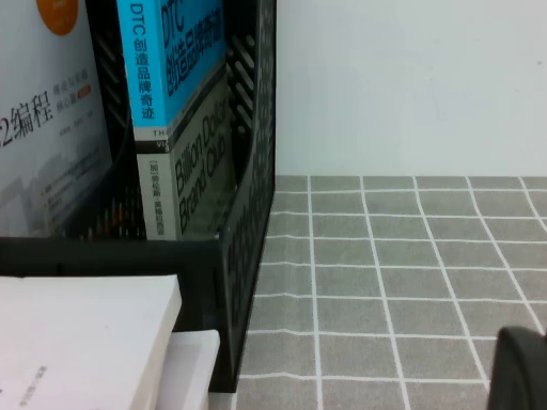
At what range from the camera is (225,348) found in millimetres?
350

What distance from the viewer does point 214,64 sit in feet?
1.58

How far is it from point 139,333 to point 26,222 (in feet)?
0.39

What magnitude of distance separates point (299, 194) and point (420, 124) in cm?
12.6

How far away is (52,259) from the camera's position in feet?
1.07

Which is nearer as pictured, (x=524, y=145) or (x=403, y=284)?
(x=403, y=284)

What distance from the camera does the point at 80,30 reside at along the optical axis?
44.5 centimetres

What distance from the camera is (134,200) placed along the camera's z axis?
42.5 cm

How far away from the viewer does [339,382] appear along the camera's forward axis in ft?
1.23

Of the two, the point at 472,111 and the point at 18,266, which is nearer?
the point at 18,266

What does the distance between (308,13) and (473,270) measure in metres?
0.24

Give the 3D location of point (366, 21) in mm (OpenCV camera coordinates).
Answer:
(78, -152, 537)

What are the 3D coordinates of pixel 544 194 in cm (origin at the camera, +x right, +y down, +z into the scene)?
(24.0, -0.9, 57.5)

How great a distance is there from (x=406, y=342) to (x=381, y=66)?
25.4cm

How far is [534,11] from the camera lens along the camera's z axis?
529 mm

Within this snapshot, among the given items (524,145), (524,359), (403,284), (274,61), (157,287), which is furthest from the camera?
(524,145)

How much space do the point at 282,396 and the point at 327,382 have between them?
2.8cm

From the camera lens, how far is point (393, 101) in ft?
1.87

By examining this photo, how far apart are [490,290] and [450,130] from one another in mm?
182

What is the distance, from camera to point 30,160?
1.257 feet

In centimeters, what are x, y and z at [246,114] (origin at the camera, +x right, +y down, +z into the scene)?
(-2.3, -7.7, 55.3)

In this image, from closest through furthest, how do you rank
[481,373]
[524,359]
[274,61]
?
1. [524,359]
2. [481,373]
3. [274,61]

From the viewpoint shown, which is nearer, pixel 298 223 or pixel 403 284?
pixel 403 284
